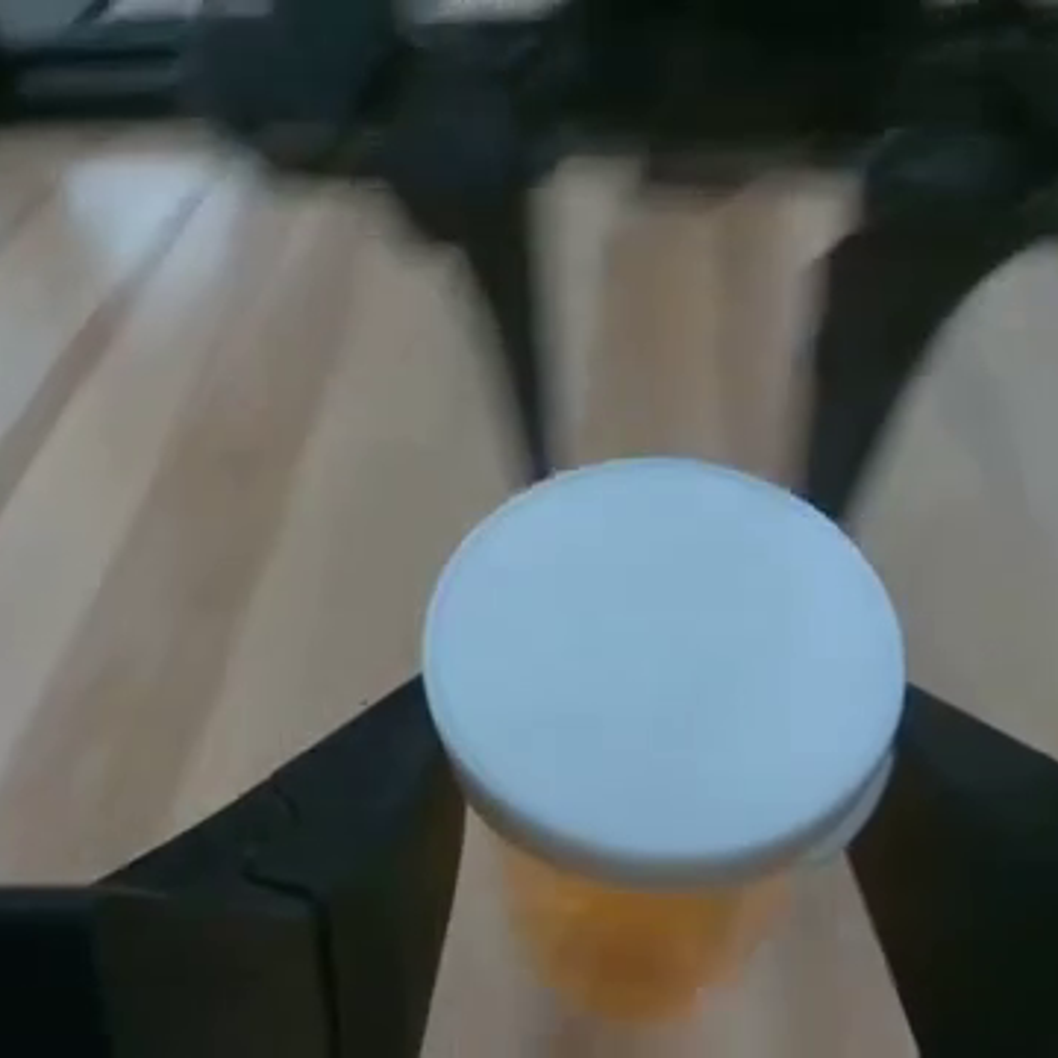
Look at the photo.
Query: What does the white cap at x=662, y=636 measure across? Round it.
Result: About 0.04 m, judging by the image.
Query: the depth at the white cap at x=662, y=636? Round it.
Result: Depth: 0.09 m.
